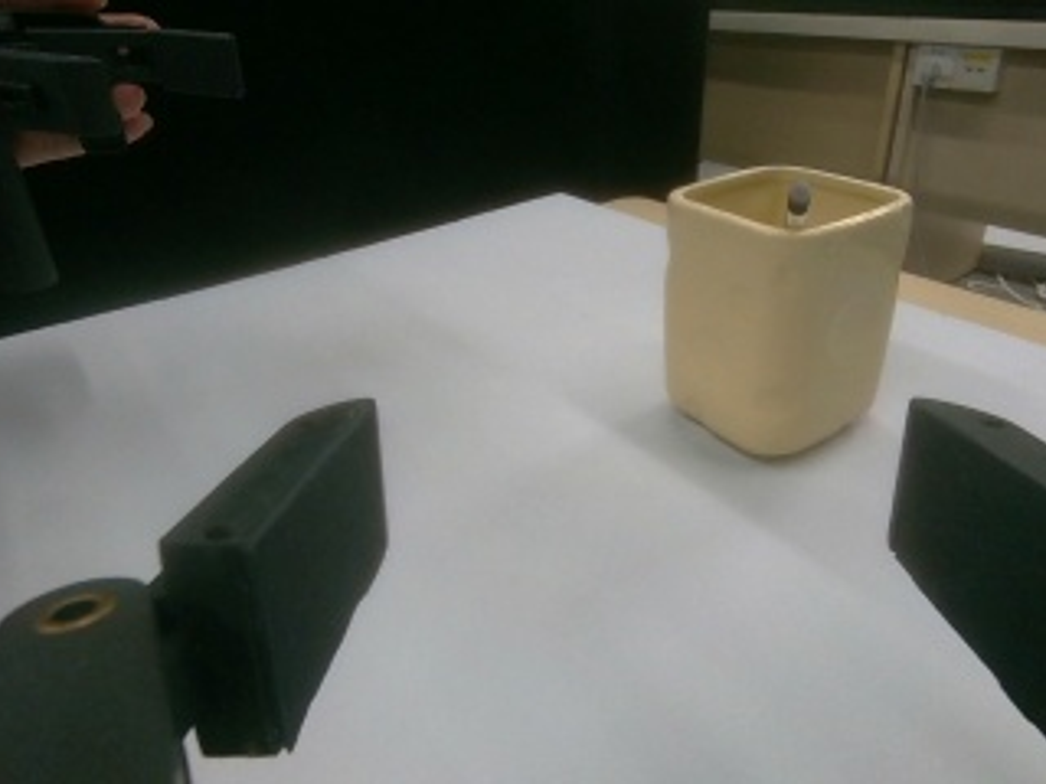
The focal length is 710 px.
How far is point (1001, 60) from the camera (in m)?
1.356
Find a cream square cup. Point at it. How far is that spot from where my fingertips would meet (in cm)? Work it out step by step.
Where the fingertips would meet: at (630, 433), depth ~ 11.2 cm
Cream square cup: at (779, 292), depth ~ 27.7 cm
Forward = object depth - fingertip depth = 27.7 - 11.2 = 16.5 cm
Right of the fingertips ~ 7.1 cm
Down from the fingertips ~ -4.5 cm
Total distance = sqrt(forward**2 + right**2 + down**2) = sqrt(16.5**2 + 7.1**2 + (-4.5)**2) = 18.5 cm
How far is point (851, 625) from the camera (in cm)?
24.5
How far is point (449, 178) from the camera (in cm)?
105.2
